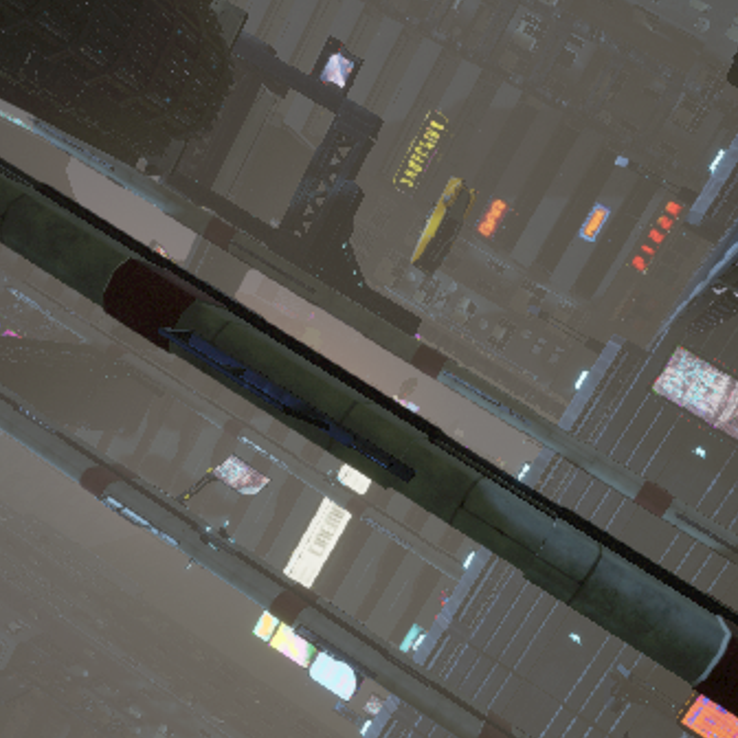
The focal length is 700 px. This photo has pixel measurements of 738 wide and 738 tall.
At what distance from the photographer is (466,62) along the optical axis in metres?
47.7

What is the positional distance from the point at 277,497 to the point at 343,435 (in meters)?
45.3

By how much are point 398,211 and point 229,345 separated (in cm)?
4380

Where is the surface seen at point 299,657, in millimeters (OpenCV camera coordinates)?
(-2620, 11177, 26276)

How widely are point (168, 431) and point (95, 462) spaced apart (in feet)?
86.4

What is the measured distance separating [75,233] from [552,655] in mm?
32815

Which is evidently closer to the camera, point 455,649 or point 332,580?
point 455,649

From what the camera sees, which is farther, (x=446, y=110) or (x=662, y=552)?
(x=446, y=110)

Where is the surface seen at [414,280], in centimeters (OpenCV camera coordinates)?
(335, -577, 4956)

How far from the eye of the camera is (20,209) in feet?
34.5

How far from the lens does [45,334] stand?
57825mm

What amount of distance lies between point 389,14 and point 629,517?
120 ft

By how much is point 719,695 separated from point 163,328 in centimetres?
794

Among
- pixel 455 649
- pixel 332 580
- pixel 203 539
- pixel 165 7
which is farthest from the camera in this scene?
pixel 332 580

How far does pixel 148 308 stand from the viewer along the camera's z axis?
982 cm

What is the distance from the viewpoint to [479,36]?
51.6 meters

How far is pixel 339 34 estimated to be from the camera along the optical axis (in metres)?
50.5

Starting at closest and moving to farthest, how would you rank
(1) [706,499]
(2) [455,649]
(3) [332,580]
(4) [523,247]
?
1. (1) [706,499]
2. (2) [455,649]
3. (4) [523,247]
4. (3) [332,580]

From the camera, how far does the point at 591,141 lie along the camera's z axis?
45.0 metres

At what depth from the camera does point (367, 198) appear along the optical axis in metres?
52.6

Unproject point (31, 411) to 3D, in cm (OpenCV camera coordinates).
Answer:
(-1372, 207, 3135)

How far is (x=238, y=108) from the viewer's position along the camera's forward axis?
102 feet
